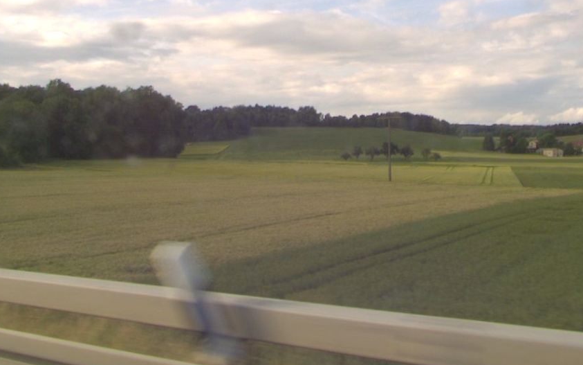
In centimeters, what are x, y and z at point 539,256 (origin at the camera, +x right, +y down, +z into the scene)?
(1586, 457, 4364)

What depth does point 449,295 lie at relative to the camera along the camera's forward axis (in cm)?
3211

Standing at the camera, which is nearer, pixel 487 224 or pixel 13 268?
pixel 13 268

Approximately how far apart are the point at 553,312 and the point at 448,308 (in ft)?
15.2

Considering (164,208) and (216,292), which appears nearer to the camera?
(216,292)

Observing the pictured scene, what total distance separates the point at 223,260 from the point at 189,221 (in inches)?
763

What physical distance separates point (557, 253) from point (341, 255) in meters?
15.1

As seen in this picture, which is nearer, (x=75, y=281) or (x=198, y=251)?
(x=75, y=281)

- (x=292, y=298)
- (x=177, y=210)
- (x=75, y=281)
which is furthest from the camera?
(x=177, y=210)

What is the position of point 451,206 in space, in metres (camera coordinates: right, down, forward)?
(18.82, 2.64, 79.67)

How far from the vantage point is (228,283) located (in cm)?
3452

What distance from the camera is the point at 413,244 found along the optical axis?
48.1m

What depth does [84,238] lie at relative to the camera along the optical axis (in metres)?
52.9

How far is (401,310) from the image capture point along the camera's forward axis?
94.3 ft

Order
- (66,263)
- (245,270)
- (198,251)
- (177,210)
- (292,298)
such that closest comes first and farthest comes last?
1. (292,298)
2. (245,270)
3. (66,263)
4. (198,251)
5. (177,210)

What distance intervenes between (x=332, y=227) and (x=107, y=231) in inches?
741

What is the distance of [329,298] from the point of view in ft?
103

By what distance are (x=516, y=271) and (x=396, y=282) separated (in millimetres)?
8376

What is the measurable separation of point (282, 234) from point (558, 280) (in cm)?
2324

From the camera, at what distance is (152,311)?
94.1 ft

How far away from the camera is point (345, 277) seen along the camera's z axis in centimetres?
3583

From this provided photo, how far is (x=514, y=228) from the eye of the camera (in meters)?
54.8

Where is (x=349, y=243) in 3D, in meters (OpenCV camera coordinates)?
(4.15, 4.15, 48.58)
